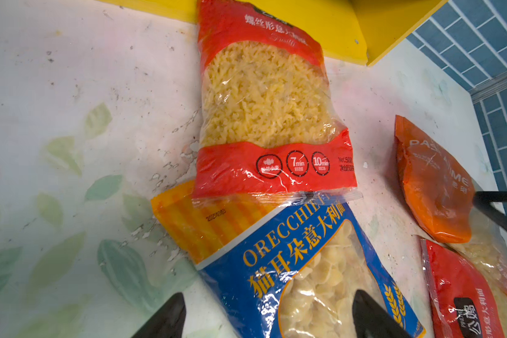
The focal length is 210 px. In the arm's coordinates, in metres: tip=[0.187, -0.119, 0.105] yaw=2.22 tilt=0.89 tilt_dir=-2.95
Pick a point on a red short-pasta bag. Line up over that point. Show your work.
Red short-pasta bag: pixel (268, 99)
Going straight down, the gripper lands at: (225, 284)
Error right in the picture ≈ 0.030 m
Error up in the picture ≈ 0.143 m
Picture right, in the arm's axes = (cos(yaw), sin(yaw)) = (cos(2.22), sin(2.22)) = (-0.605, 0.797)
Picture up, in the arm's axes = (-sin(yaw), cos(yaw)) = (-0.797, -0.605)
Move = error right × picture right + error up × picture up = 0.030 × (-0.605, 0.797) + 0.143 × (-0.797, -0.605) = (-0.132, -0.063) m
New position = tip + move = (0.187, -0.119) + (-0.132, -0.063) = (0.055, -0.182) m
Length of the move = √((-0.132)² + (-0.063)²) = 0.146 m
Lined up to begin with (within 0.02 m)? 0.146 ≥ 0.02, so no
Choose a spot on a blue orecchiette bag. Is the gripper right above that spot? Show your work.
Blue orecchiette bag: pixel (299, 266)
Going straight down, the gripper lands at: (225, 284)
Error right in the picture ≈ 0.057 m
Error up in the picture ≈ 0.008 m
Picture right, in the arm's axes = (cos(yaw), sin(yaw)) = (cos(2.22), sin(2.22)) = (-0.605, 0.797)
Picture up, in the arm's axes = (-sin(yaw), cos(yaw)) = (-0.797, -0.605)
Move = error right × picture right + error up × picture up = 0.057 × (-0.605, 0.797) + 0.008 × (-0.797, -0.605) = (-0.041, 0.041) m
New position = tip + move = (0.187, -0.119) + (-0.041, 0.041) = (0.146, -0.078) m
Length of the move = √((-0.041)² + 0.041²) = 0.058 m
Lined up (within 0.02 m)? 0.058 ≥ 0.02, so no
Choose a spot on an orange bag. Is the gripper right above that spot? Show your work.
Orange bag: pixel (435, 183)
Going straight down, the gripper lands at: (225, 284)
Error right in the picture ≈ 0.322 m
Error up in the picture ≈ 0.112 m
Picture right, in the arm's axes = (cos(yaw), sin(yaw)) = (cos(2.22), sin(2.22)) = (-0.605, 0.797)
Picture up, in the arm's axes = (-sin(yaw), cos(yaw)) = (-0.797, -0.605)
Move = error right × picture right + error up × picture up = 0.322 × (-0.605, 0.797) + 0.112 × (-0.797, -0.605) = (-0.284, 0.189) m
New position = tip + move = (0.187, -0.119) + (-0.284, 0.189) = (-0.097, 0.070) m
Length of the move = √((-0.284)² + 0.189²) = 0.341 m
Lined up (within 0.02 m)? 0.341 ≥ 0.02, so no
